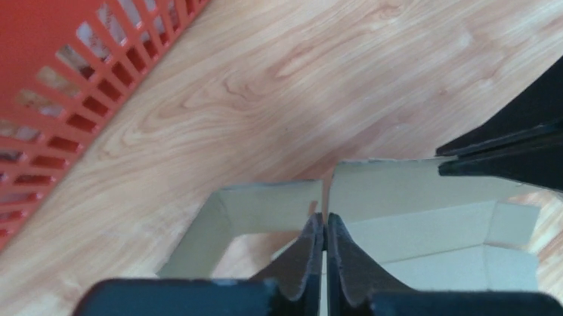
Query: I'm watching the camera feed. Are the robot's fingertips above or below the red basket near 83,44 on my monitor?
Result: In the photo, the robot's fingertips are below the red basket near 83,44.
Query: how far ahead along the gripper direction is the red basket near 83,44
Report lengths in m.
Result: Around 0.085 m forward.
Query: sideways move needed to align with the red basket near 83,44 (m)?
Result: Approximately 0.129 m left.
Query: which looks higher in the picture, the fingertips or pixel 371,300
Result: In the picture, the fingertips appear higher than pixel 371,300.
